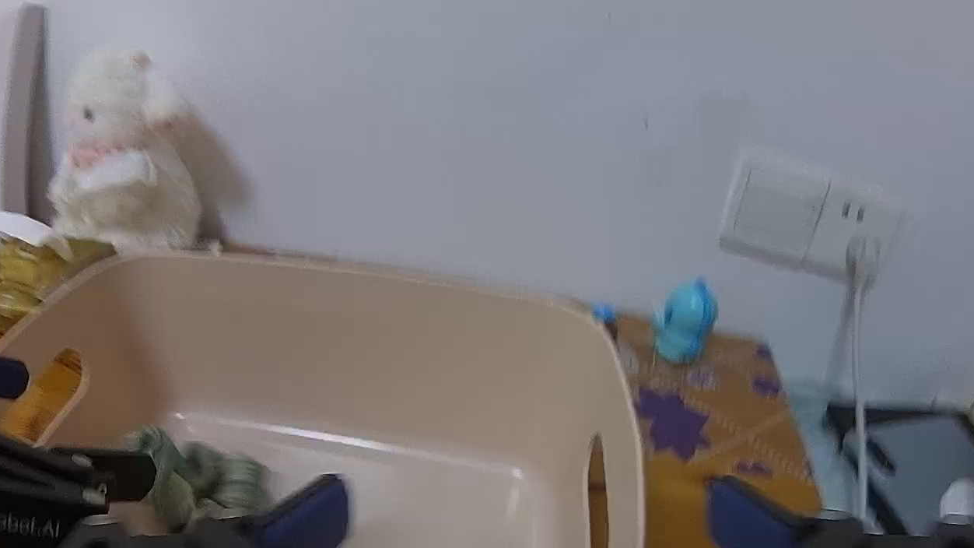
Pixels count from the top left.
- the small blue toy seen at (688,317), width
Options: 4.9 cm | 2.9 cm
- 4.9 cm
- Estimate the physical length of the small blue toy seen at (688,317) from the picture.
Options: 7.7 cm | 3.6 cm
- 7.7 cm
